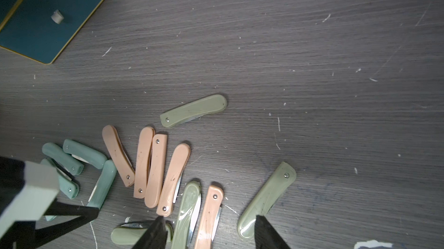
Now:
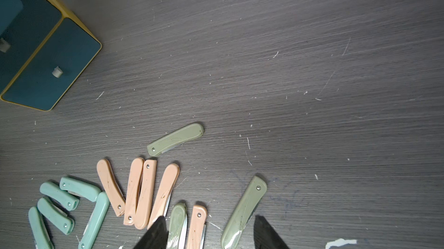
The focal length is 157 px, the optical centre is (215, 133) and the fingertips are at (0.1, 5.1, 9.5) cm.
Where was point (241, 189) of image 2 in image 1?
[264, 175]
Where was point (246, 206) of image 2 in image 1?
[270, 193]
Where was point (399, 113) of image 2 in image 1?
out of view
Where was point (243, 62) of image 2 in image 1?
[283, 25]
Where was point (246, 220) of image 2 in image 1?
[268, 208]
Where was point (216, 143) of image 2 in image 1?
[241, 120]
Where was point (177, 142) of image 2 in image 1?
[195, 114]
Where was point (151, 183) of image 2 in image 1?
[162, 160]
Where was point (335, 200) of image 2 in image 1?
[374, 199]
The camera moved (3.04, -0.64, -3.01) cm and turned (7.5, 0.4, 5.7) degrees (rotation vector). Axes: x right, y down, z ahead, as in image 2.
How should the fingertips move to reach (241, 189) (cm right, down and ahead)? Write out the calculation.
Same point in image 1: (264, 175)
Lens distortion: small
Corrected for the turn = (264, 175) rotated by (-7.5, -0.4, -5.7) degrees = (270, 192)
Disparity in x = 270 − 241 = 29 px
Pixels from centre = 270 − 215 = 55 px
Depth = (focal length × move right − pixels from centre × move ahead) / disparity = (157 × 3.04 − 55 × (-3.01)) / 29 = (477.28 − (-165.55)) / 29 = 642.83 / 29 = 22.2 cm
Right of the camera ≈ 3.7 cm
Down from the camera ≈ 7.4 cm
From the fingertips = (right, down, depth) − fingertips = (3.7, 7.4, 22.2) − (0.1, 5.1, 9.5) = (3.6, 2.3, 12.7) cm
Is that point where the fingertips would close? no
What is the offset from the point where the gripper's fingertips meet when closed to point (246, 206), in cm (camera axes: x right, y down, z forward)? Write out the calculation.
Same point in image 1: (270, 193)
Lens distortion: small
Corrected for the turn = (270, 193) rotated by (-7.5, -0.4, -5.7) degrees = (279, 211)
Disparity in x = 279 − 246 = 33 px
Pixels from centre = 279 − 215 = 64 px
Depth = (focal length × move right − pixels from centre × move ahead) / disparity = (157 × 3.04 − 64 × (-3.01)) / 33 = (477.28 − (-192.64)) / 33 = 669.92 / 33 = 20.3 cm
Right of the camera ≈ 4.1 cm
Down from the camera ≈ 8.8 cm
From the fingertips = (right, down, depth) − fingertips = (4.1, 8.8, 20.3) − (0.1, 5.1, 9.5) = (4.0, 3.7, 10.8) cm
Is that point where the fingertips would close? no
